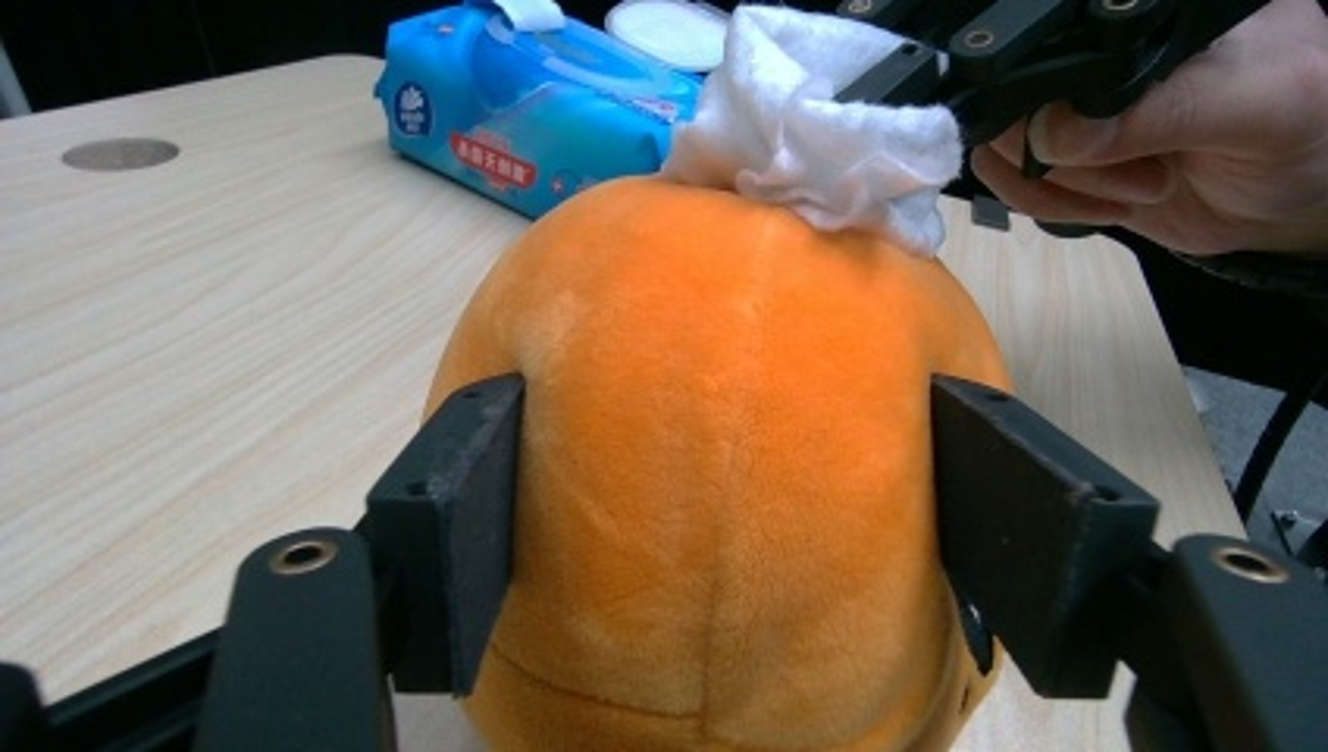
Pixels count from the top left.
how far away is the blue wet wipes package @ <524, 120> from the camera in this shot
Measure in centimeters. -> 31.0 cm
